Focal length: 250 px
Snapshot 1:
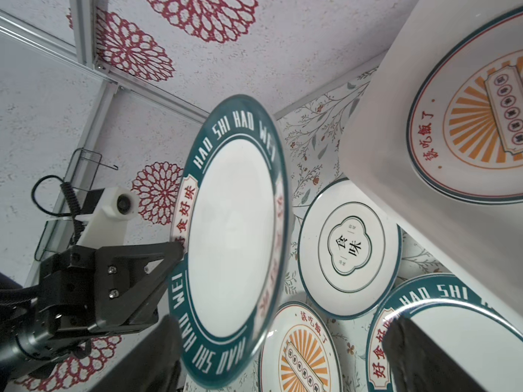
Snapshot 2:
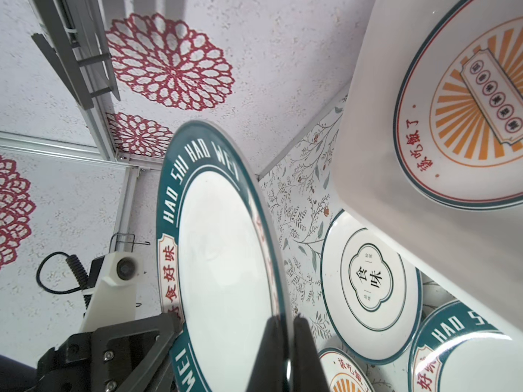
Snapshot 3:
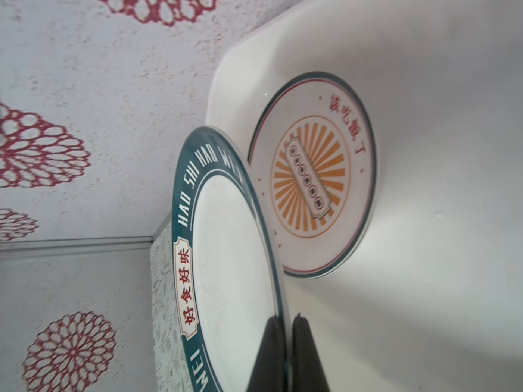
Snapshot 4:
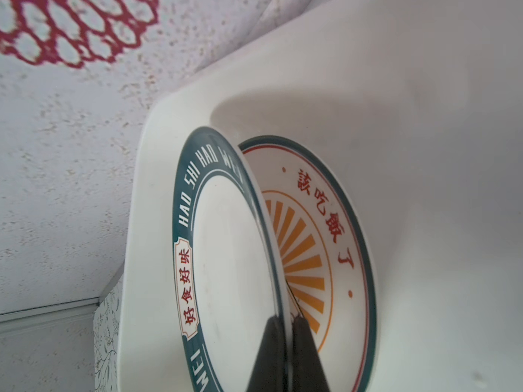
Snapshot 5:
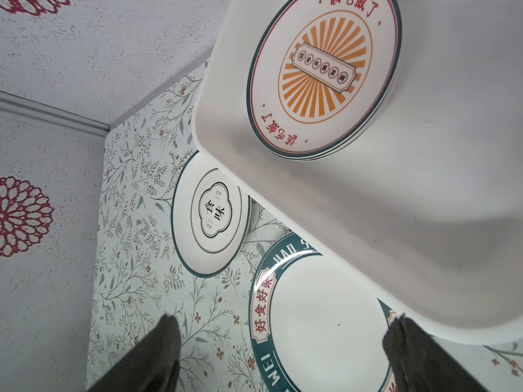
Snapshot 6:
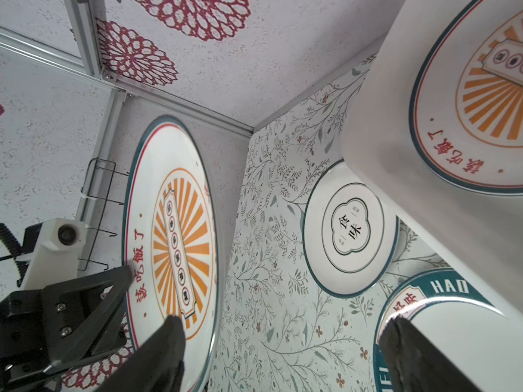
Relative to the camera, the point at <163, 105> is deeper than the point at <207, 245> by 23.7 in.
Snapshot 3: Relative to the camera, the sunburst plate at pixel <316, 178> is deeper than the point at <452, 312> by 3.1 in.
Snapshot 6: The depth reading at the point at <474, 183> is 7.4 in.
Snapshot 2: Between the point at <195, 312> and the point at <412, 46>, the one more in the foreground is the point at <195, 312>.
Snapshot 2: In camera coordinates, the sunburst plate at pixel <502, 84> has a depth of 7.2 in.
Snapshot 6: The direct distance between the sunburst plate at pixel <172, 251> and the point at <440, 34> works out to 12.5 in.
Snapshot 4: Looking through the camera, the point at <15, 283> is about 20.3 in away.
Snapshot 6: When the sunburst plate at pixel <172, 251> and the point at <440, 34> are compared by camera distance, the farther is the point at <440, 34>.
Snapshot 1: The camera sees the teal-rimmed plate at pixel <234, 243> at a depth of 8.0 in.
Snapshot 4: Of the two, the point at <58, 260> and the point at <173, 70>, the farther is the point at <58, 260>.
